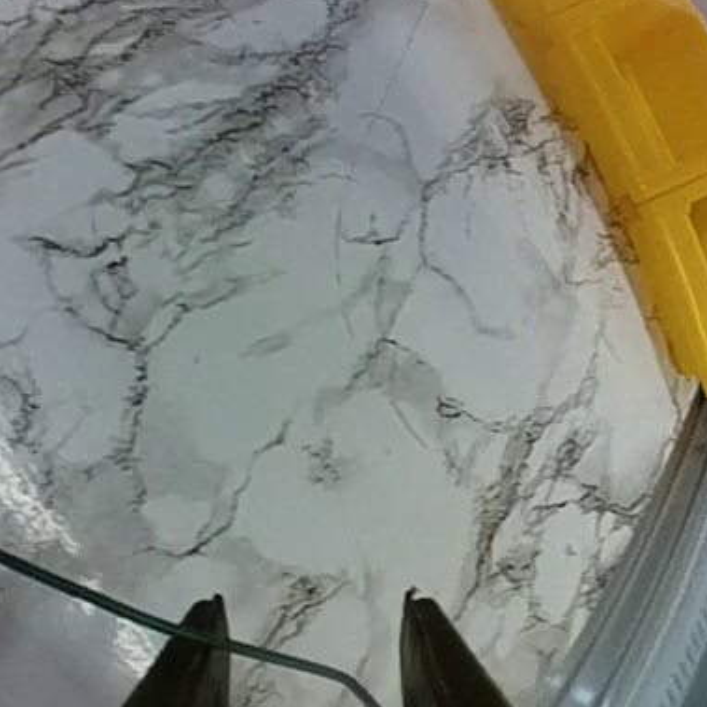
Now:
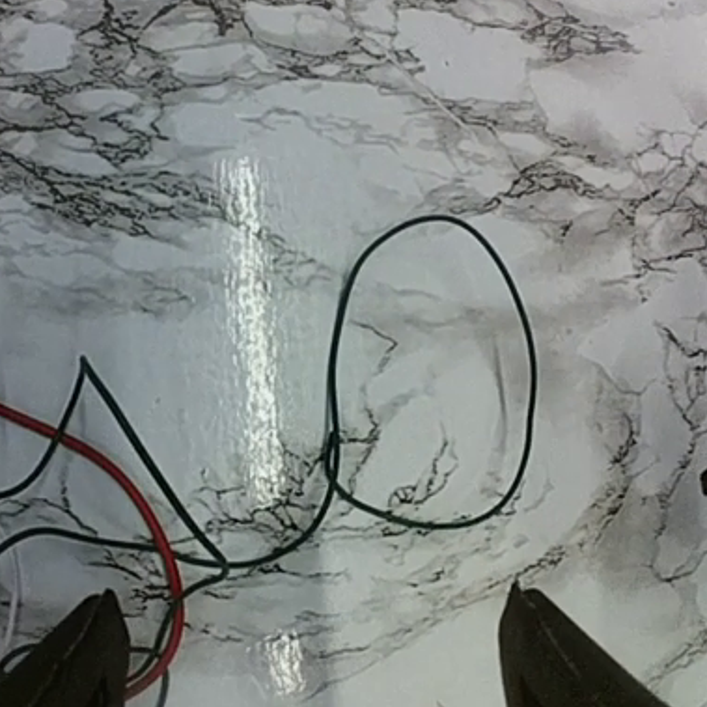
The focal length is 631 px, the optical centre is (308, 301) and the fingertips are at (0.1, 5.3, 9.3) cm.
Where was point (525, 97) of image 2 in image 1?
out of view
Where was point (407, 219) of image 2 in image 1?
out of view
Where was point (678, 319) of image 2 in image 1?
[55, 217]
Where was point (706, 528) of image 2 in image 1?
[222, 461]
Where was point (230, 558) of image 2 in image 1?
out of view
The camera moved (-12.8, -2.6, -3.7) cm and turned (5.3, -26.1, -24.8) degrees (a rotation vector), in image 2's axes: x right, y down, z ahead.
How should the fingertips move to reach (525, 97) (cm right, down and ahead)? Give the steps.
In image 1: out of view, so can't triangulate
Depth by eye ~ 22.9 cm
Right of the camera ~ 8.5 cm
Down from the camera ~ -8.0 cm
From the fingertips = (right, down, depth) - fingertips = (8.5, -8.0, 22.9) - (0.1, 5.3, 9.3) = (8.4, -13.3, 13.6) cm
Is that point where the fingertips would close? no
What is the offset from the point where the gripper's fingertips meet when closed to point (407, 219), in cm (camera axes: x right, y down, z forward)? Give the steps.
In image 1: out of view, so can't triangulate
Depth by eye ~ 20.6 cm
Right of the camera = (x - centre x) * depth / focal length = (407 - 308) * 20.6 / 631 = 3.2 cm
Down from the camera = (y - centre y) * depth / focal length = (219 - 301) * 20.6 / 631 = -2.7 cm
From the fingertips = (right, down, depth) - fingertips = (3.2, -2.7, 20.6) - (0.1, 5.3, 9.3) = (3.1, -8.0, 11.3) cm
Is that point where the fingertips would close? no
